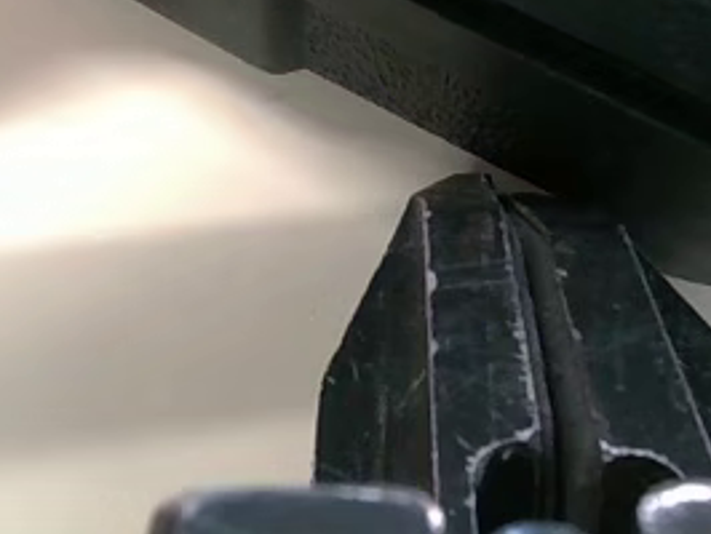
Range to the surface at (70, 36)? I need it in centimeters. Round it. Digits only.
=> 11
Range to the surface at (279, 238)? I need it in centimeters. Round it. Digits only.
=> 11
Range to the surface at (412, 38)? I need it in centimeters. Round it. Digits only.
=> 8
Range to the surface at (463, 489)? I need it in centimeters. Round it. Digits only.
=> 6
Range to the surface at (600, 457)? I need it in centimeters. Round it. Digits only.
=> 6
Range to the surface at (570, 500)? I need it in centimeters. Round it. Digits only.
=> 6
